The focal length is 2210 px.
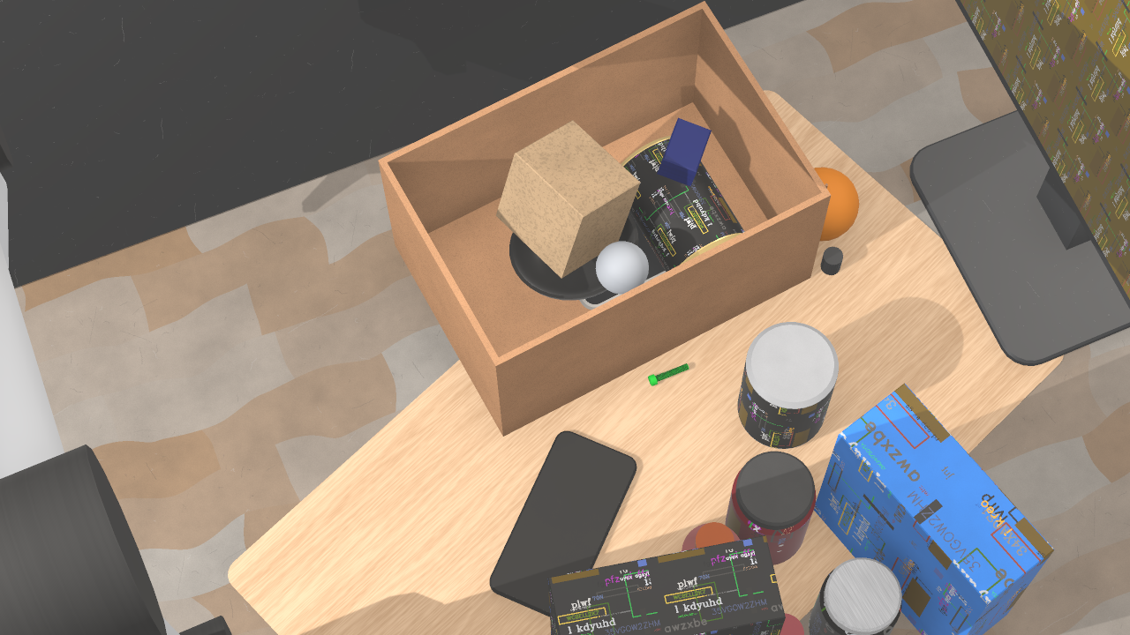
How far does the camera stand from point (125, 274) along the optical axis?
6.273 ft

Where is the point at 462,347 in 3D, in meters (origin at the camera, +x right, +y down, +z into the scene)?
(-0.085, 0.024, 1.825)

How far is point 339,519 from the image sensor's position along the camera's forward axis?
71.96 inches

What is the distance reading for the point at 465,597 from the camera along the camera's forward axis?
5.915 ft

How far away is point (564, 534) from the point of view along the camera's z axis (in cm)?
181.3

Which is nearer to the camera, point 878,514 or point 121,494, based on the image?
point 878,514

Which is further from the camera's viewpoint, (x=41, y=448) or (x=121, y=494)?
(x=121, y=494)

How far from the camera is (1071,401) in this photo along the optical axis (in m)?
1.862

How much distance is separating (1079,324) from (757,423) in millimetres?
298

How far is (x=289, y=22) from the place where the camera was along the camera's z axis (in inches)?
79.15

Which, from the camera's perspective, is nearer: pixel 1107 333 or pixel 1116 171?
pixel 1116 171

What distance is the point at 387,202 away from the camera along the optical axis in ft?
5.994

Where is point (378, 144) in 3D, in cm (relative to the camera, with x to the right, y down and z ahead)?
(-19.4, -18.0, 229.4)

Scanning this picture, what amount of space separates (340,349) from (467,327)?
18.6 cm

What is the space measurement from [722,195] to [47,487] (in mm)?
993

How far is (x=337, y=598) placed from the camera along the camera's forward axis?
1.803 meters

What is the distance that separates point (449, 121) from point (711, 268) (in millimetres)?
629
